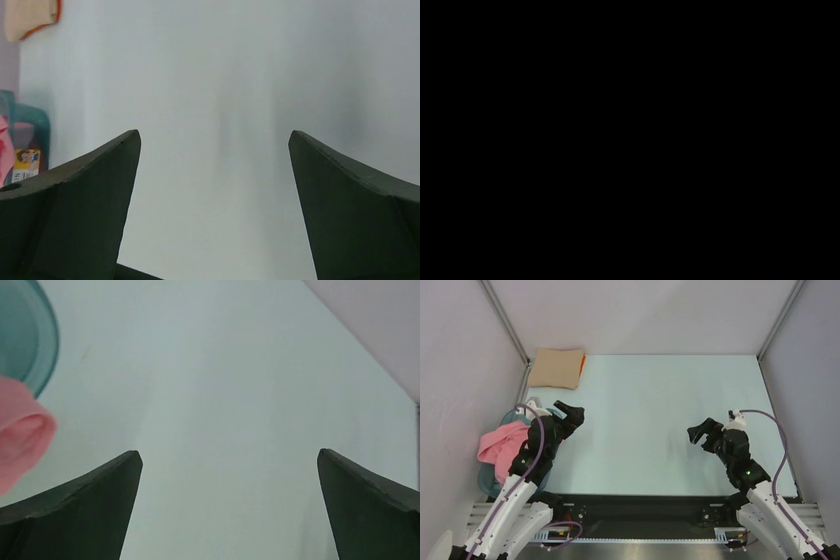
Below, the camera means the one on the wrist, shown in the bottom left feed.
quick check: the pink shirt near [6, 443] left or right of the tool tip Answer: Going by the photo, left.
If the gripper moves 6 cm in the direction it points, is it still short of the pink shirt near [6, 443], or not? Answer: no
